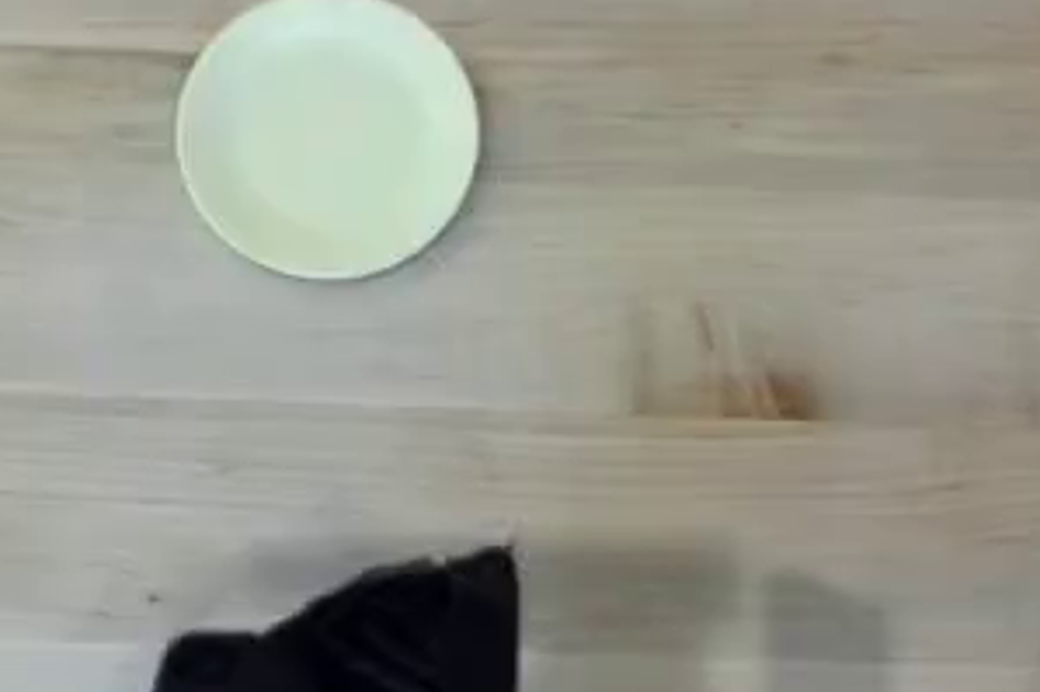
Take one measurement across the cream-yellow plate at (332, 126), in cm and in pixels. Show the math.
True size ≈ 11.5 cm
Edge pixels: (179, 133), (478, 133)
Size in the image = 478 - 179 = 299 px
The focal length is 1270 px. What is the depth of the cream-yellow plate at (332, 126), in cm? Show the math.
Depth = focal length × true size / size in the image = 1270 × 11.5 / 299 = 48.8 cm
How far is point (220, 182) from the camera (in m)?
0.486
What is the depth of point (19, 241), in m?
0.483
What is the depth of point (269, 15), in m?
0.491
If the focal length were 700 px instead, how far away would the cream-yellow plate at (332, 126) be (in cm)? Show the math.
Depth = focal length × true size / size in the image = 700 × 11.5 / 299 = 26.9 cm
